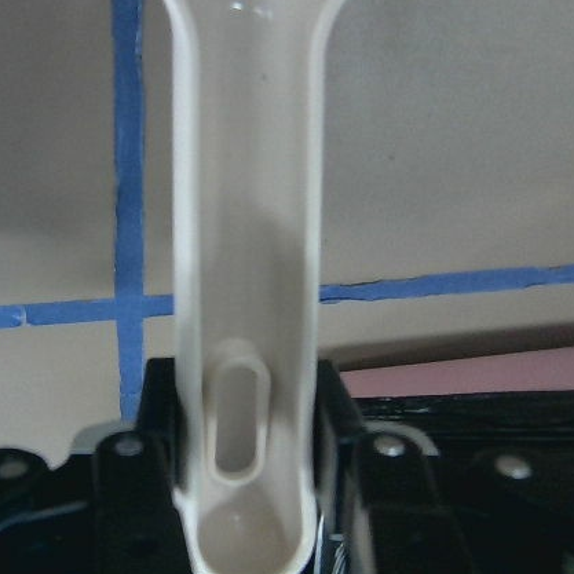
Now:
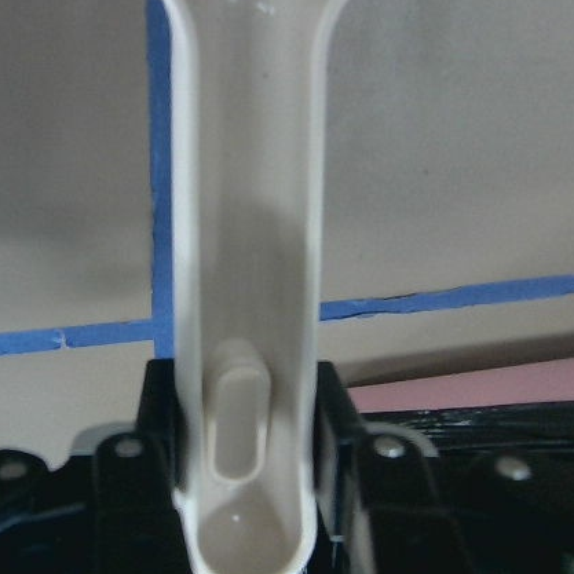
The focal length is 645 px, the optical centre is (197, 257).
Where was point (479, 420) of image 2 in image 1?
[438, 408]
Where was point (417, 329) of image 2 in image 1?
[381, 317]
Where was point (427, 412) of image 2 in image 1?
[389, 399]
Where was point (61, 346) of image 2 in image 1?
[21, 323]
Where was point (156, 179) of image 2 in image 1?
[120, 156]
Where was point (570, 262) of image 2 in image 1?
[533, 254]
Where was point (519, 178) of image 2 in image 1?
[483, 168]
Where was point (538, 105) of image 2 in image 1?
[503, 95]
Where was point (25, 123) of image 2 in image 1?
out of view
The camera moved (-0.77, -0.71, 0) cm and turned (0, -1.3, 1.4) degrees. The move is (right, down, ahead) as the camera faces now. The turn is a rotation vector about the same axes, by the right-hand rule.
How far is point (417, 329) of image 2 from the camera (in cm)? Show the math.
Same point in image 1: (381, 317)
Lens distortion: small
Corrected for the turn = (381, 317) rotated by (0, 1.3, -1.4) degrees = (398, 313)
Disparity in x = 398 − 417 = -19 px
Pixels from centre = 398 − 197 = 201 px
Depth = (focal length × move right − pixels from centre × move ahead) / disparity = (645 × (-0.77) − 201 × 0) / (-19) = (-496.65 − 0) / (-19) = -496.65 / (-19) = 26.1 cm
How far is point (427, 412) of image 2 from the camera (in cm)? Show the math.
Same point in image 1: (389, 399)
Lens distortion: small
Corrected for the turn = (389, 399) rotated by (0, 1.3, -1.4) degrees = (408, 395)
Disparity in x = 408 − 427 = -19 px
Pixels from centre = 408 − 197 = 211 px
Depth = (focal length × move right − pixels from centre × move ahead) / disparity = (645 × (-0.77) − 211 × 0) / (-19) = (-496.65 − 0) / (-19) = -496.65 / (-19) = 26.1 cm
